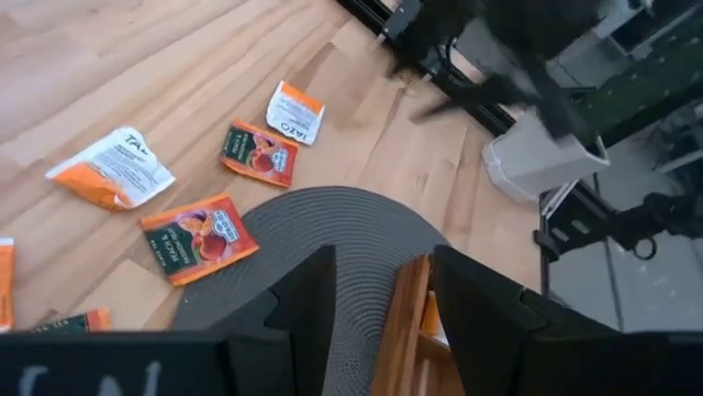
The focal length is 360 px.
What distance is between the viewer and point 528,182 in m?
0.575

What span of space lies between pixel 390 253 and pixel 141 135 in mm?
278

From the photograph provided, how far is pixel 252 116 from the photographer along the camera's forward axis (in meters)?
0.397

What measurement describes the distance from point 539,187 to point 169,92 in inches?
21.56

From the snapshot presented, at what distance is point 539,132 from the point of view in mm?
538

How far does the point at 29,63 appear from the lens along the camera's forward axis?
29.8 cm

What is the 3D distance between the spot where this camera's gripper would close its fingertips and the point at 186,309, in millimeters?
225

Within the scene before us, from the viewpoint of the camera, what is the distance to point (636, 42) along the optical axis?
3784 millimetres

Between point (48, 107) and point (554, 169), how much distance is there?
0.613 meters

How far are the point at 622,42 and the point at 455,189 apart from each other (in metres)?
4.645

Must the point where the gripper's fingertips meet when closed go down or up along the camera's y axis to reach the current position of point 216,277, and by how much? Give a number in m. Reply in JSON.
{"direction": "down", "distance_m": 0.045}

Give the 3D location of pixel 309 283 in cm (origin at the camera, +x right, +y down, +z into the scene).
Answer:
(-1.0, 1.8, 7.8)

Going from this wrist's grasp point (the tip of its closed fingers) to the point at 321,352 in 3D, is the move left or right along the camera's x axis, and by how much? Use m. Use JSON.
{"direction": "left", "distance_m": 0.018}

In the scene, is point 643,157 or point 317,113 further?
point 643,157

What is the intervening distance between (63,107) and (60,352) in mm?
352

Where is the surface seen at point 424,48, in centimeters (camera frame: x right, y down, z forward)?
(12.5, -27.2, 63.3)

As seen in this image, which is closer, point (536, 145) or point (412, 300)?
point (412, 300)

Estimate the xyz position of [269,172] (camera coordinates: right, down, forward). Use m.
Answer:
(-0.088, -0.030, 0.370)

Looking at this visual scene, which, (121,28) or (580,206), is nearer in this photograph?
(121,28)

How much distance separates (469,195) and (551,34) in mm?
341

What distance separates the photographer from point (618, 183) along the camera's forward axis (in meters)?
3.366

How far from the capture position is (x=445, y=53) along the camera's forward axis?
0.667 meters

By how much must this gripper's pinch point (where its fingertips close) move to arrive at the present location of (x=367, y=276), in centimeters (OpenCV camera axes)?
(0.4, 6.1, 26.8)

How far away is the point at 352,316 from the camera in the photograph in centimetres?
34.7

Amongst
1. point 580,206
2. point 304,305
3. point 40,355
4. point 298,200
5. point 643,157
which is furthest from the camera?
point 643,157

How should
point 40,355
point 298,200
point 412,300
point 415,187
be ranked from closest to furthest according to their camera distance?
point 40,355 < point 412,300 < point 298,200 < point 415,187

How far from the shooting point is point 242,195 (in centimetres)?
34.6
